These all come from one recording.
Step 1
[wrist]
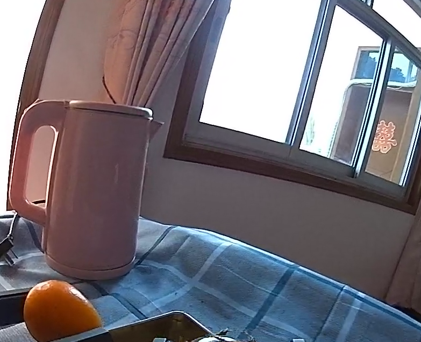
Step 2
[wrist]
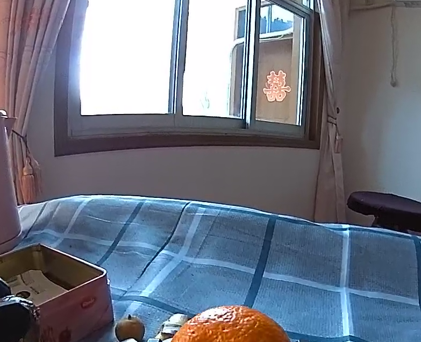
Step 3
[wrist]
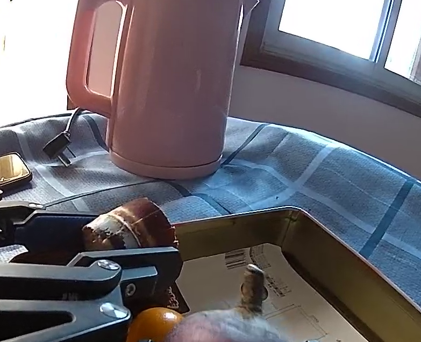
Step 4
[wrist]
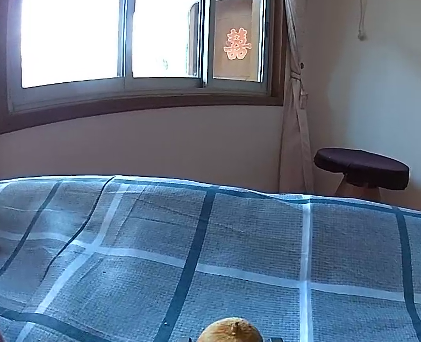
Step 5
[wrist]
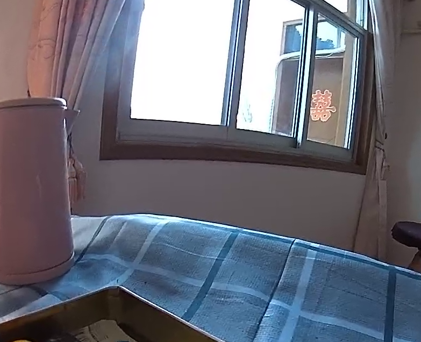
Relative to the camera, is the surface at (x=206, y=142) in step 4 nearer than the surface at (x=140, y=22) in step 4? no
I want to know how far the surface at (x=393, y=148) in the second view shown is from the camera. approximately 2.20 m
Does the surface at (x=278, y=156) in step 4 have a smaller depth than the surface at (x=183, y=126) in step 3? no
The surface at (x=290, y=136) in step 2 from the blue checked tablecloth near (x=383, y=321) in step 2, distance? approximately 1.95 m
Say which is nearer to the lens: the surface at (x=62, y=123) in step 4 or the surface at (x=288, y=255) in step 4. the surface at (x=288, y=255) in step 4
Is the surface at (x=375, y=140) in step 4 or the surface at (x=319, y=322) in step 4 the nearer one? the surface at (x=319, y=322) in step 4
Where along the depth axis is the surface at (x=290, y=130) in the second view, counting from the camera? approximately 2.22 m
